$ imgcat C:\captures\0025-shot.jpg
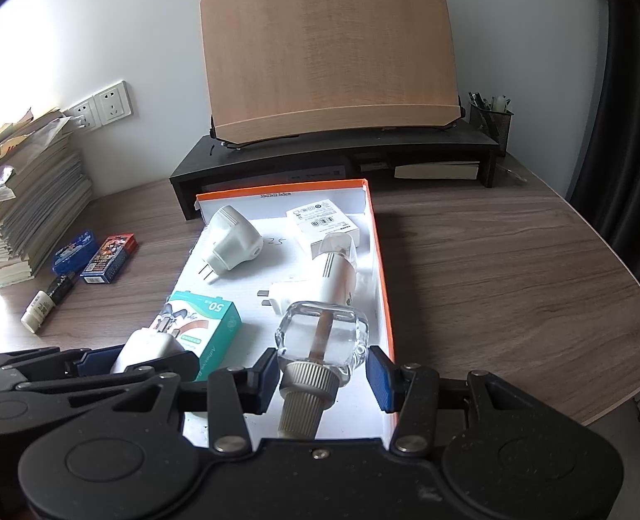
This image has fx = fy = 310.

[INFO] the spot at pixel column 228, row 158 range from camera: 424 millimetres
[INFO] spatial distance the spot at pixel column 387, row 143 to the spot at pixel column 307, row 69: 168 millimetres
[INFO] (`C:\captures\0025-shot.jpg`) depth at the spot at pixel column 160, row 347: 157 millimetres
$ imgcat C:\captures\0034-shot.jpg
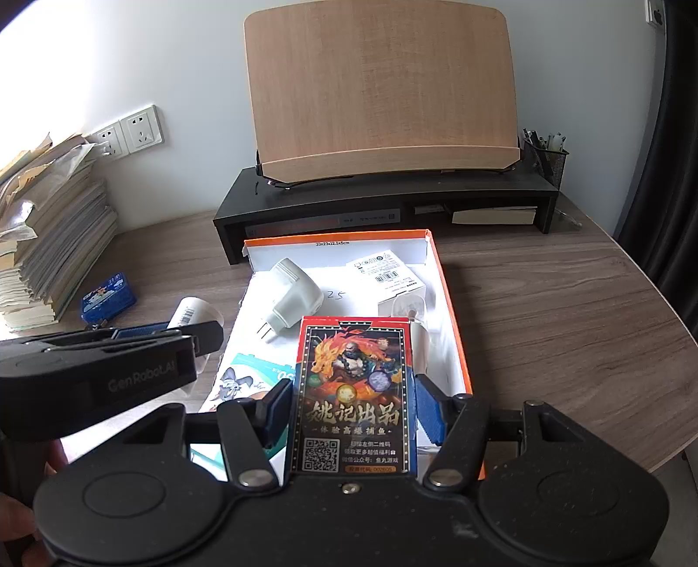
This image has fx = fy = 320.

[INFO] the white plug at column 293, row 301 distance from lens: 318 millimetres
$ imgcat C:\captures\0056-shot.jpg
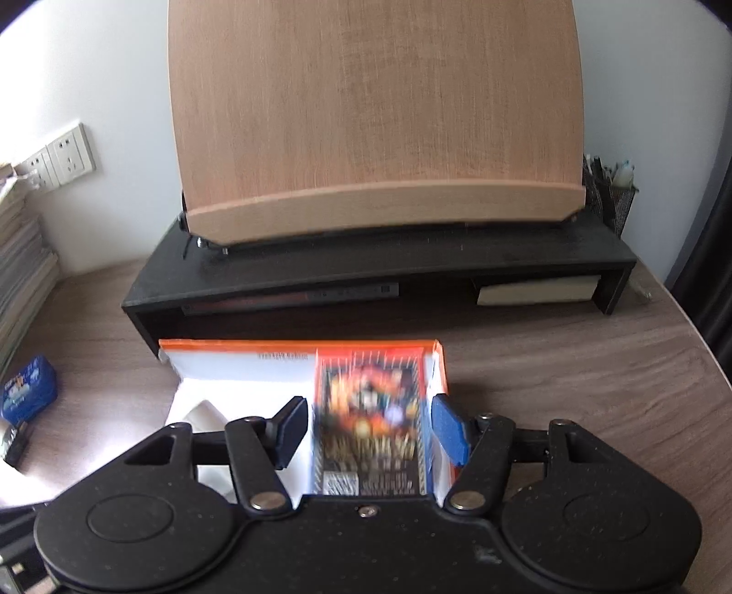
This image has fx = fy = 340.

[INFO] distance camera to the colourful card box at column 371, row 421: 131 millimetres
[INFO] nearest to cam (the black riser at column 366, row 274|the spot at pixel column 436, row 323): the black riser at column 366, row 274
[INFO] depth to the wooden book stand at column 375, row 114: 249 millimetres
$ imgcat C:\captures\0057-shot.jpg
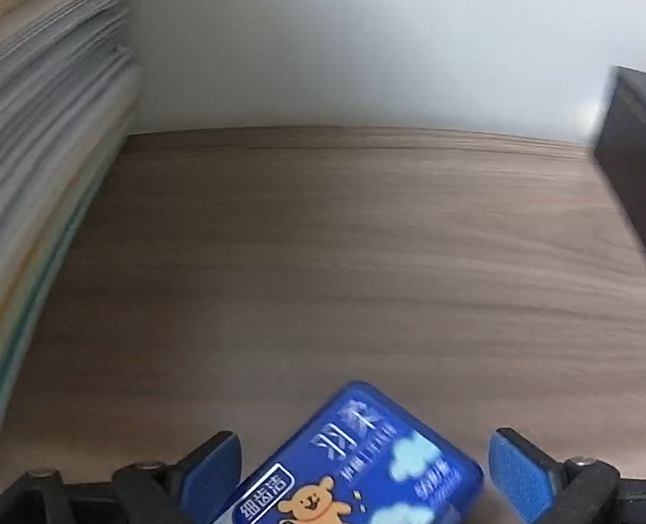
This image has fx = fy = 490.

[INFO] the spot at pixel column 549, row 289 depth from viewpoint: 235 millimetres
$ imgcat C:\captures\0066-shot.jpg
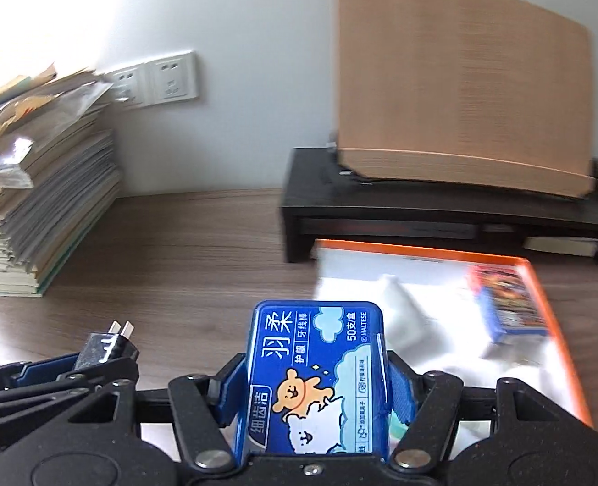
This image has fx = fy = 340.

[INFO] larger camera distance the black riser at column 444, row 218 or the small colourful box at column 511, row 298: the black riser
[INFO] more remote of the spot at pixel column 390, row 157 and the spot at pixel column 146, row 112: the spot at pixel column 146, row 112
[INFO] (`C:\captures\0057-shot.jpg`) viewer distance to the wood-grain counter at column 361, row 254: 258 millimetres
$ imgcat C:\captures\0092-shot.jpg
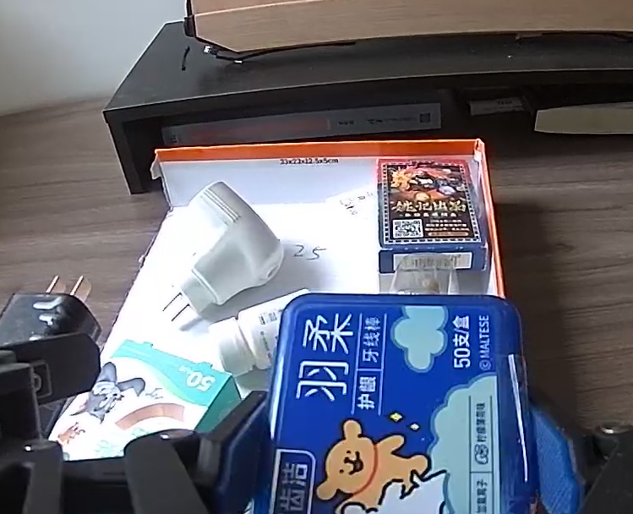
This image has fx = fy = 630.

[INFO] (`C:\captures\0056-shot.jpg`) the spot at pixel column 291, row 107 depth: 241 millimetres
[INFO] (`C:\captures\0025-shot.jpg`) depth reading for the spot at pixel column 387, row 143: 403 millimetres
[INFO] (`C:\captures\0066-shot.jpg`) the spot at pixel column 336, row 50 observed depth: 365 millimetres
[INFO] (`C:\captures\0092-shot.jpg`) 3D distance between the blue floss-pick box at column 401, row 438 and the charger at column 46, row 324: 123 millimetres
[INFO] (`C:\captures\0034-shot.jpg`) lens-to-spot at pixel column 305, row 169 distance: 416 millimetres
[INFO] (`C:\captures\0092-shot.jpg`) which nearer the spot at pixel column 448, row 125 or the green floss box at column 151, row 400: the green floss box at column 151, row 400
